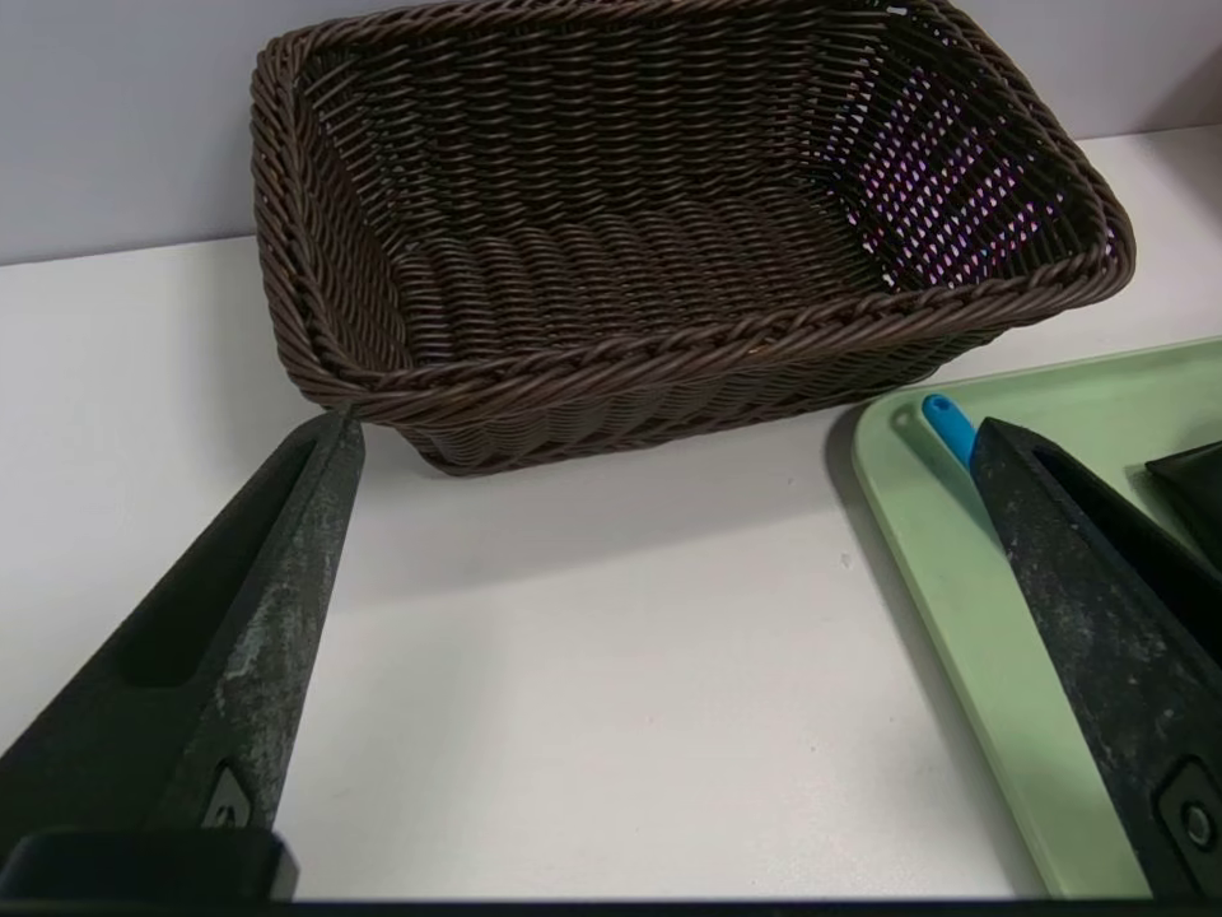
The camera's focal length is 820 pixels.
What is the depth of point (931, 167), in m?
0.365
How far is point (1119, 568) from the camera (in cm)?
8.8
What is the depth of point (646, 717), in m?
0.287
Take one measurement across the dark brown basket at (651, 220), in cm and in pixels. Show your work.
Actual span ≈ 29.7 cm
Edge pixels: (264, 271), (1065, 136)
Span in pixels = √((1065 - 264)² + (271 - 136)²) = 812 px
